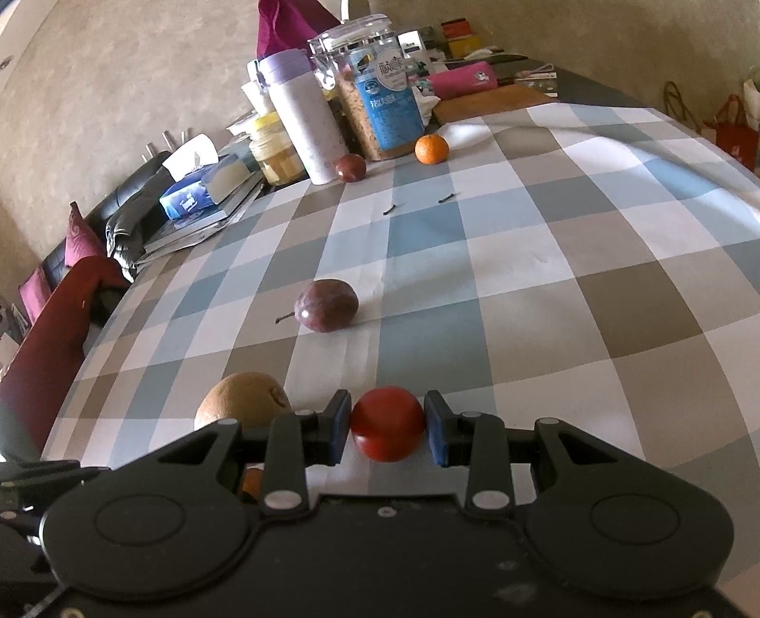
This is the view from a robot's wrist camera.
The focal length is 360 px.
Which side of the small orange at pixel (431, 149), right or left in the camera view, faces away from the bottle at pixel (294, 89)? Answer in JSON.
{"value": "right"}
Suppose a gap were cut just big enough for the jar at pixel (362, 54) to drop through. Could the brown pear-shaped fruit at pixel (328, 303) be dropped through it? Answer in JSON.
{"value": "yes"}
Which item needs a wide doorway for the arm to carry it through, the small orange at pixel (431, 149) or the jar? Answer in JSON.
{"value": "the jar"}
